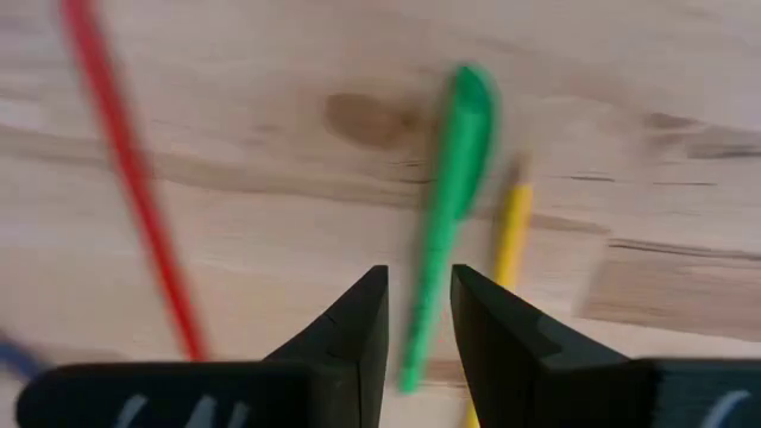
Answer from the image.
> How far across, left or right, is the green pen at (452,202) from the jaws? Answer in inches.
Right by 0.5 inches.
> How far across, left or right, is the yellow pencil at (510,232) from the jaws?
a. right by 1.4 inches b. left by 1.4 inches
a.
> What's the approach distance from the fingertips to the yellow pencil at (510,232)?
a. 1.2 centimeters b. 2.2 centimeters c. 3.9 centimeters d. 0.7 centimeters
c.
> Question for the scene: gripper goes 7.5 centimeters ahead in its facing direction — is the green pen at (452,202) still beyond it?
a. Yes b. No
b.
